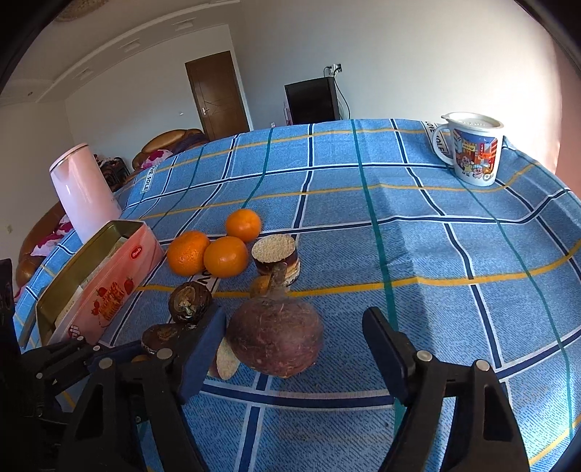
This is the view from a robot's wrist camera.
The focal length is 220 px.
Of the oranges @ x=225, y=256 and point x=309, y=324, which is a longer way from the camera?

The oranges @ x=225, y=256.

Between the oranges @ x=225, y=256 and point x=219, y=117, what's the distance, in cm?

Roughly 443.8 centimeters.

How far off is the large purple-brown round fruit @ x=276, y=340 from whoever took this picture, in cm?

Roughly 9.3 centimeters.

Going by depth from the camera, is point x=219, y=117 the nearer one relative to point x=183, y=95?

No.

